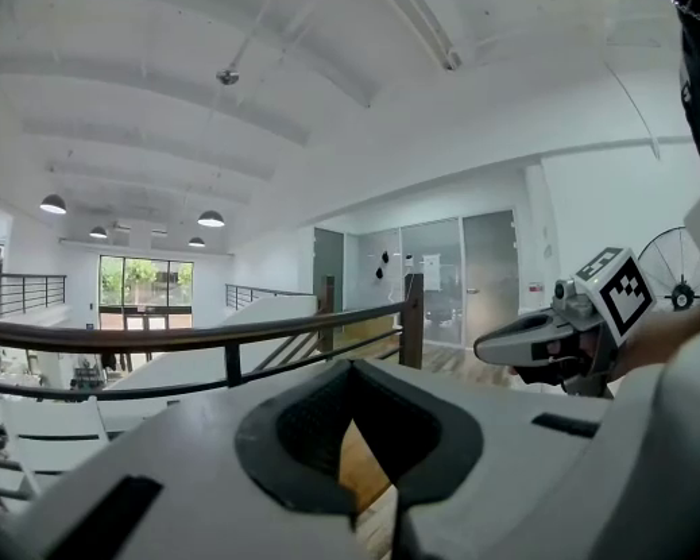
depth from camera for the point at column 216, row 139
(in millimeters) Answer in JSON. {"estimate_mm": 3017}
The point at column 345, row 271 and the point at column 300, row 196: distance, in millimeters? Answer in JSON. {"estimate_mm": 2251}
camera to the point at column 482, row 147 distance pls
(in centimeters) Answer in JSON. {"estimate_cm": 143.3}
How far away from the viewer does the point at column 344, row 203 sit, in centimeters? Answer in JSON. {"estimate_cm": 266.3}
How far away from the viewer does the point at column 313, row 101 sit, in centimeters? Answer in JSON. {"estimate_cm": 243.2}
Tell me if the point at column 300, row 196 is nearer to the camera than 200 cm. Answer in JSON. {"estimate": false}
